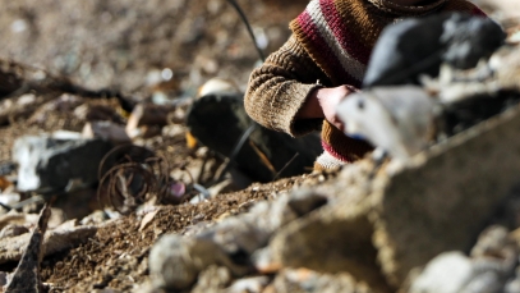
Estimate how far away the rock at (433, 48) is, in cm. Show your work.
Opposite edges: (369, 59), (505, 36)
Actual size ≈ 18.0 cm
Size in pixels = sqrt((505 - 369)^2 + (59 - 36)^2) = 138 px
Focal length ≈ 3150 px
Depth = focal length * actual size / size in pixels = 3150 * 18.0 / 138 = 410.9 cm
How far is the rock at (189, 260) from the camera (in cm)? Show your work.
Opposite edges: (150, 278), (229, 255)
Actual size ≈ 10.5 cm
Size in pixels = sqrt((229 - 150)^2 + (278 - 255)^2) = 82 px
Depth = focal length * actual size / size in pixels = 3150 * 10.5 / 82 = 403.4 cm
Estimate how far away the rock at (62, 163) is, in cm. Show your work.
Opposite edges: (12, 147), (111, 147)
Actual size ≈ 16.1 cm
Size in pixels = 111 - 12 = 99 px
Depth = focal length * actual size / size in pixels = 3150 * 16.1 / 99 = 512.3 cm
